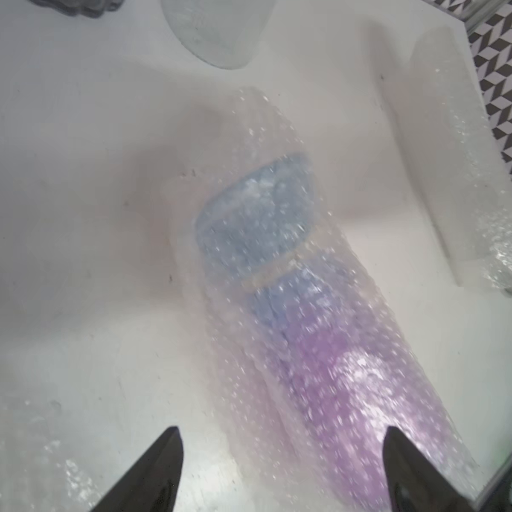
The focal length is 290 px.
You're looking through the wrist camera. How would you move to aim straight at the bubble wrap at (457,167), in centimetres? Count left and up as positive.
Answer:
(-26.3, +2.3)
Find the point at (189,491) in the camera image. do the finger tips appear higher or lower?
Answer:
Higher.
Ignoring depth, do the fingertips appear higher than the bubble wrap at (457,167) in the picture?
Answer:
No.
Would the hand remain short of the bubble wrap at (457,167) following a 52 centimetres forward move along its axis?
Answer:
No.
